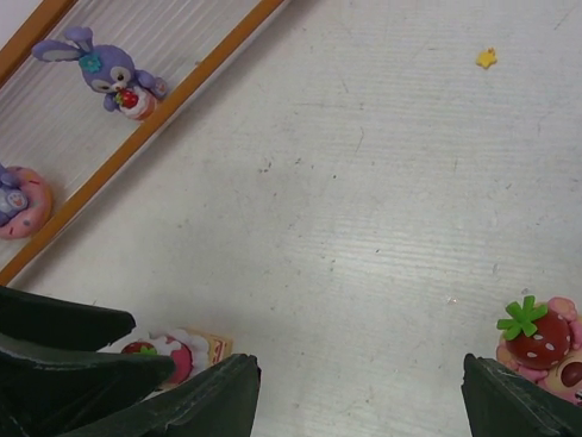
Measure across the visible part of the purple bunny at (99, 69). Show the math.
Real size ≈ 3.4 cm
Edges: (89, 84), (117, 46)
Size in the image = √((117 − 89)² + (84 − 46)²) = 47 px
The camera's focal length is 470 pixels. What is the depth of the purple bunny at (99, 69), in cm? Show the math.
Distance from the camera = focal length × real size ÷ size in the image = 470 × 3.4 ÷ 47 = 34.0 cm
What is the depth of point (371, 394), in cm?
29.4
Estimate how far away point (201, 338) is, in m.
0.311
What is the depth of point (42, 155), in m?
0.407
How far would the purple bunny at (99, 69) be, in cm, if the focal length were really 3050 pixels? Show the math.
Distance from the camera = focal length × real size ÷ size in the image = 3050 × 3.4 ÷ 47 = 220.6 cm
